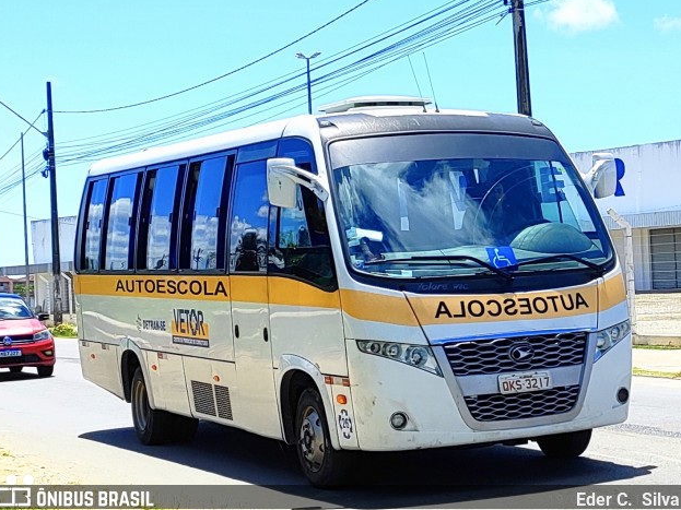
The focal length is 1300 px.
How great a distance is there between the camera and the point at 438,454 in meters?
11.7

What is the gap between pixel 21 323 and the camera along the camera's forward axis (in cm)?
2481

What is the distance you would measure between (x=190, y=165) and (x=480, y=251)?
13.3 feet

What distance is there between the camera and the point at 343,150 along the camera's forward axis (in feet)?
32.9

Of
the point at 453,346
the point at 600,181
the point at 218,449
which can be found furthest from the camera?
the point at 218,449

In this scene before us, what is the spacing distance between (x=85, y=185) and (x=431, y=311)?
7.82 meters

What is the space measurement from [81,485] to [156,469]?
1331 millimetres

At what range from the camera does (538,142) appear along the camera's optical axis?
420 inches

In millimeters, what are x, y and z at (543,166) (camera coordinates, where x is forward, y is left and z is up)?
(10575, -1654, 720)

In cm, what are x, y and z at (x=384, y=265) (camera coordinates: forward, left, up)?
(945, -32, -8)

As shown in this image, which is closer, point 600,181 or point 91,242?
point 600,181

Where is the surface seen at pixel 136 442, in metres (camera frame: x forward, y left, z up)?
(14.28, 2.25, -2.07)

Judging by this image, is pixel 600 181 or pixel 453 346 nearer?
pixel 453 346

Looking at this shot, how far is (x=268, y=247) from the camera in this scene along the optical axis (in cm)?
1075

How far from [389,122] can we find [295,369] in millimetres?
2088

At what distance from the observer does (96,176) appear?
1561 cm

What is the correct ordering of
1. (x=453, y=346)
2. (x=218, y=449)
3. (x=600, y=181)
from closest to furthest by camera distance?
1. (x=453, y=346)
2. (x=600, y=181)
3. (x=218, y=449)

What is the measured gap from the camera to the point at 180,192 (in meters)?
12.8

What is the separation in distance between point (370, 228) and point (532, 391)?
1687mm

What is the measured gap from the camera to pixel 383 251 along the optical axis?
9555mm

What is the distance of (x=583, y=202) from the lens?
34.4 feet

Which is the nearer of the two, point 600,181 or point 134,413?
point 600,181

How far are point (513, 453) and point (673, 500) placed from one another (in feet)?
9.70
